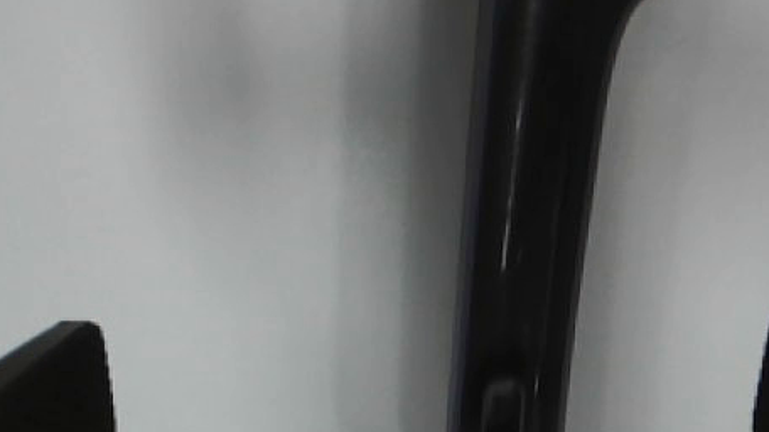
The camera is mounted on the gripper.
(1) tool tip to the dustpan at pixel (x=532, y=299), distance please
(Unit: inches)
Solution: 4.1
